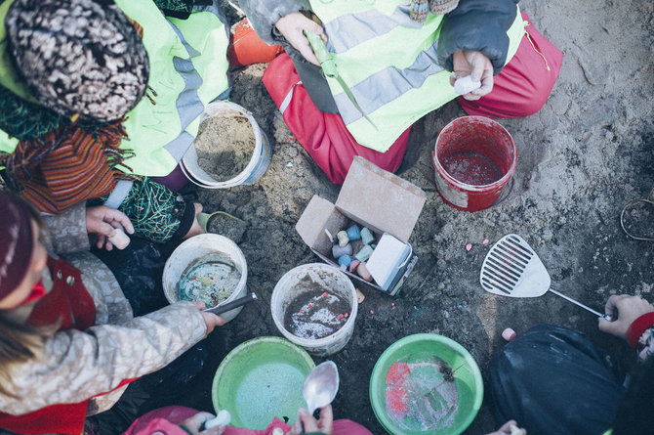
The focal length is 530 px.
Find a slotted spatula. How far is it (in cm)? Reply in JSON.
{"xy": [517, 272], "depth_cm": 98.6}
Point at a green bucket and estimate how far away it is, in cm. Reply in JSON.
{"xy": [262, 382], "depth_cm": 98.9}
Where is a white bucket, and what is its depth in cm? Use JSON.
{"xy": [254, 162], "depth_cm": 102.0}
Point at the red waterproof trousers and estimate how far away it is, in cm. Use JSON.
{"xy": [343, 146], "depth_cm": 103.7}
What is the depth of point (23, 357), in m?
0.668
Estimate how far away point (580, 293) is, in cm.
98.2
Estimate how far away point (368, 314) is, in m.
1.027
